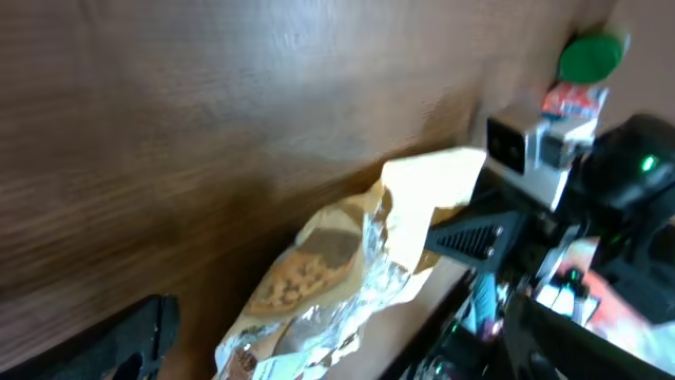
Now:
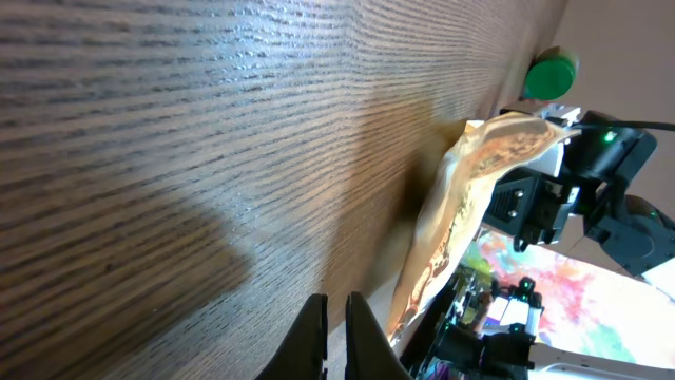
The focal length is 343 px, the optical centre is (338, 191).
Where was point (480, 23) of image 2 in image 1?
[427, 27]
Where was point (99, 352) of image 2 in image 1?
out of view
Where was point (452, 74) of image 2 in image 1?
[384, 91]
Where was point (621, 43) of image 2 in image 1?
out of view
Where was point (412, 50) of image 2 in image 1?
[276, 89]
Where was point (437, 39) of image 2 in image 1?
[328, 66]
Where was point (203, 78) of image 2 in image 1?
out of view
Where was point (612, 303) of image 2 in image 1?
out of view
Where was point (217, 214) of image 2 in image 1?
out of view
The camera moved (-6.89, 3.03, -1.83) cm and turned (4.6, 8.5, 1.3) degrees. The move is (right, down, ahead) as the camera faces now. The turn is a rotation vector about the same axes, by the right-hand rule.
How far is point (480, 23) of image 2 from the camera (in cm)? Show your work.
In image 1: (427, 27)
Lens distortion: small
With the camera's turn undone = (427, 27) rotated by (-4.6, -8.5, -1.3) degrees = (369, 62)
Shift in x = 369 - 480 = -111 px
Pixels from centre = 369 - 338 = 31 px
Depth = (focal length * move right - pixels from centre * move ahead) / shift = (343 * (-6.89) - 31 * (-1.83)) / (-111) = (-2363.27 - (-56.73)) / (-111) = -2306.54 / (-111) = 20.8 cm
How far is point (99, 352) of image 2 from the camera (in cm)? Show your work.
In image 1: out of view, so can't triangulate
Depth by eye: about 6.3 cm
